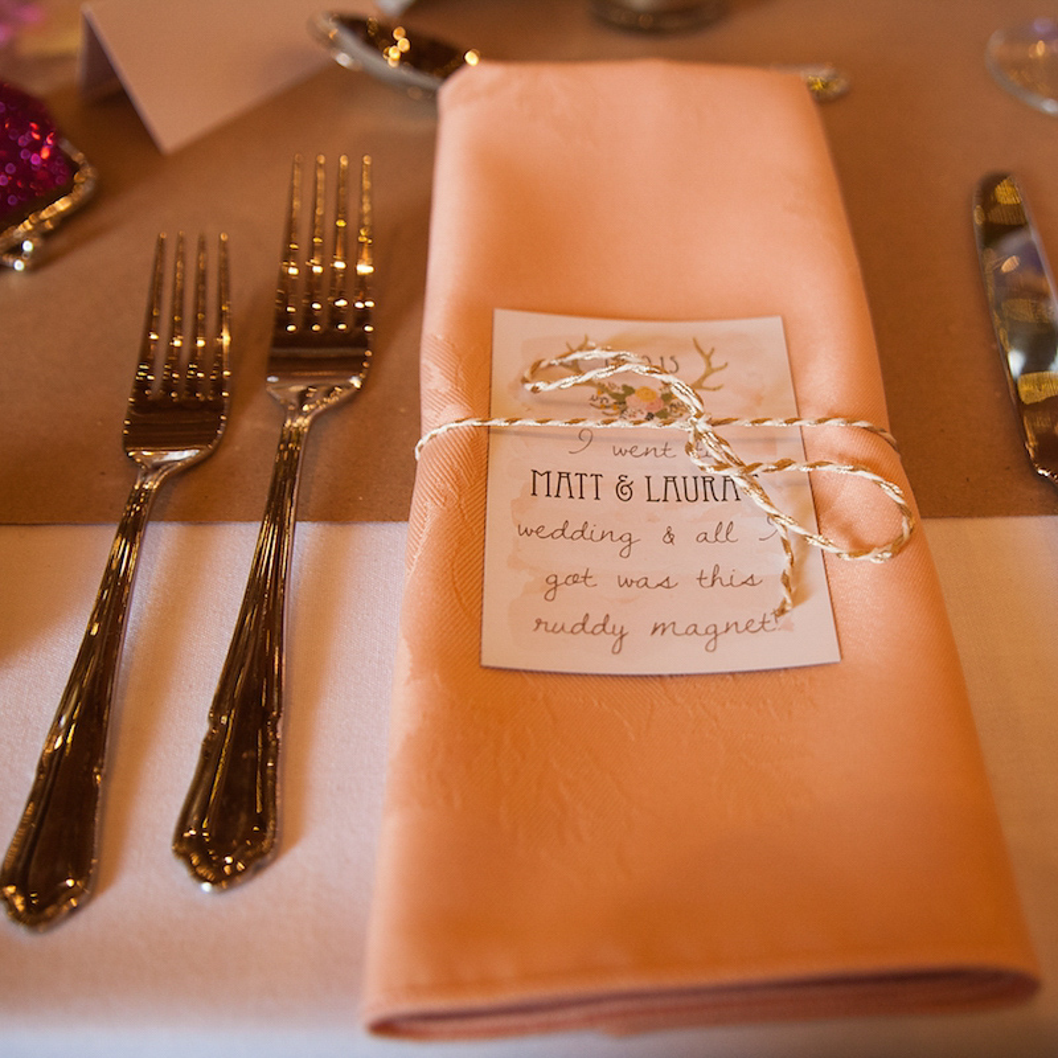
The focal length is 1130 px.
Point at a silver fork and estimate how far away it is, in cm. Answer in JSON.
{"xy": [255, 643], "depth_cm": 27.1}
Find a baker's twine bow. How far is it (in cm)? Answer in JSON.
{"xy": [714, 450], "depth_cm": 28.5}
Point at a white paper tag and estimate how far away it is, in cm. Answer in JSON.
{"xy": [643, 509], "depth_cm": 28.2}
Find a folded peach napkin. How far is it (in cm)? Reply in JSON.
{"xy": [673, 766], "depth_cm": 24.2}
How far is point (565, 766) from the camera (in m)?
0.240
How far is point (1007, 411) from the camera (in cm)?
34.1
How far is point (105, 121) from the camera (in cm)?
40.9
